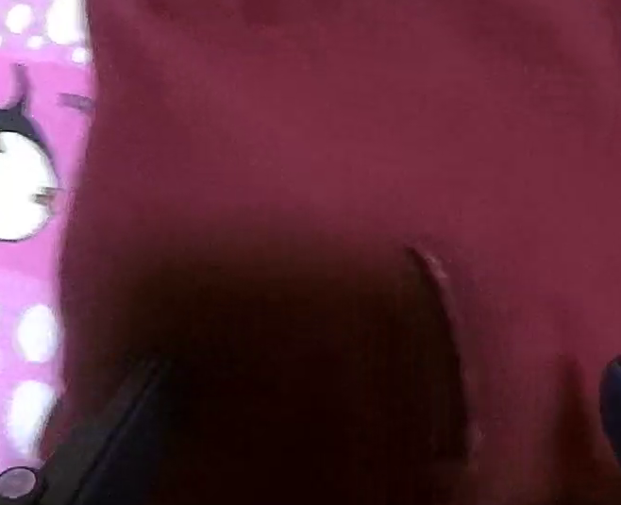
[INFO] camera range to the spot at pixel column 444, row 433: 11.6 cm
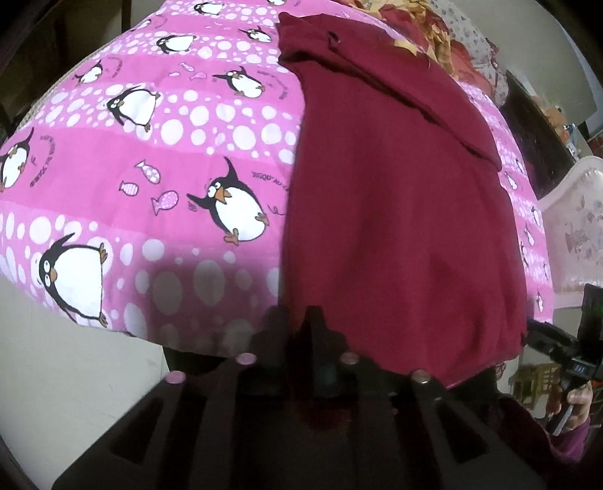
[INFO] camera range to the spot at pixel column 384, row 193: 16.6 cm
